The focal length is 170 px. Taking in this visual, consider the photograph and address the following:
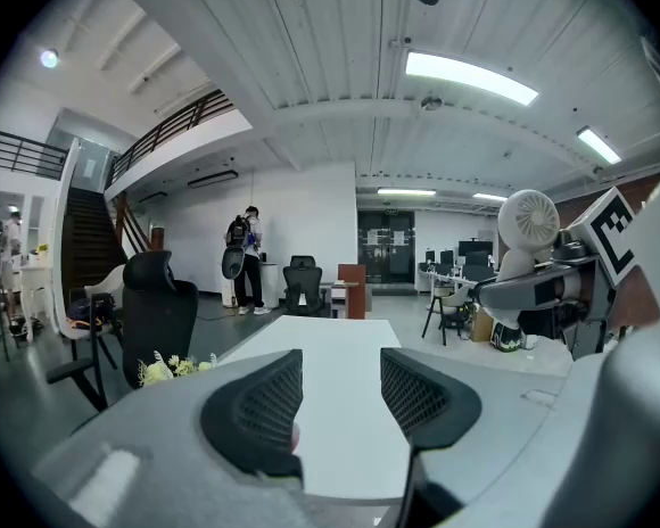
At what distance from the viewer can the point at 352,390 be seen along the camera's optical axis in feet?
1.265

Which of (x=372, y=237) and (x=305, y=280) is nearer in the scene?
(x=305, y=280)

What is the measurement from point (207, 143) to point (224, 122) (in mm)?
370

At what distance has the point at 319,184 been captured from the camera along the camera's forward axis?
9.708ft

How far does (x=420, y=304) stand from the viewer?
12.274ft

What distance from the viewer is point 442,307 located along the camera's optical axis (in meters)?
1.894

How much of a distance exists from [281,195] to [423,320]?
3474 mm

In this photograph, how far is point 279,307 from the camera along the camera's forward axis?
2.766m

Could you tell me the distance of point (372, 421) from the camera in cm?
28.0

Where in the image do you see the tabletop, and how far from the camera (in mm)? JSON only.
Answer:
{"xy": [271, 335], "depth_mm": 719}

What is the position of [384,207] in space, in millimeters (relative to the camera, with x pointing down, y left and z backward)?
(-1529, -1448, -4398)

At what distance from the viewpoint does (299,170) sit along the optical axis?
2.880 meters

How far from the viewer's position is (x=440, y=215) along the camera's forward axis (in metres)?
4.402

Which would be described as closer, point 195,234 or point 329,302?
point 329,302

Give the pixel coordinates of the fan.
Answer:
(528, 221)

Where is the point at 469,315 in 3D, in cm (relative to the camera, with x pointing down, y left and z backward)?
(82.8, -222.3, -221.6)

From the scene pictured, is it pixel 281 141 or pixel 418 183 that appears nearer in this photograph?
pixel 281 141

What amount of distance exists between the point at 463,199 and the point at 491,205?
0.973 metres

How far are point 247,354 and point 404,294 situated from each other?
4.821 m
